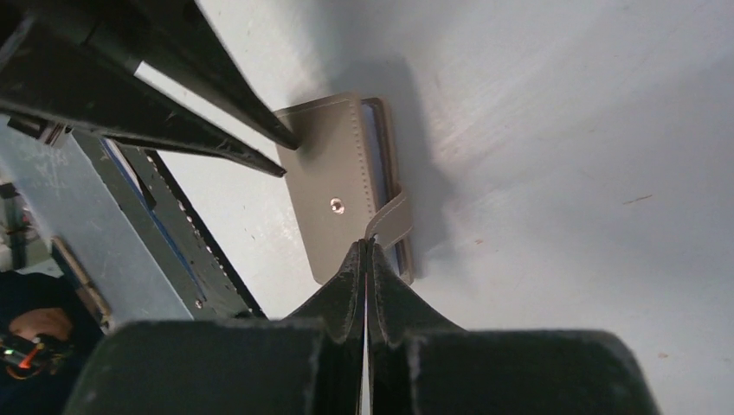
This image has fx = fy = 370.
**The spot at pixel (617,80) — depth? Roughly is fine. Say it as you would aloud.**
Thirteen centimetres.

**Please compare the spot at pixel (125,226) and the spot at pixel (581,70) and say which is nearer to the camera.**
The spot at pixel (581,70).

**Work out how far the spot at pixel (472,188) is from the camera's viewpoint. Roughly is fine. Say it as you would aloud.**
Seventeen centimetres.

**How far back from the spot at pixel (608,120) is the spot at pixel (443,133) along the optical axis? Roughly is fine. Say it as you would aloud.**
Four centimetres.

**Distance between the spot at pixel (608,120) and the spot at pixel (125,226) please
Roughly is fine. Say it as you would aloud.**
Forty-eight centimetres.

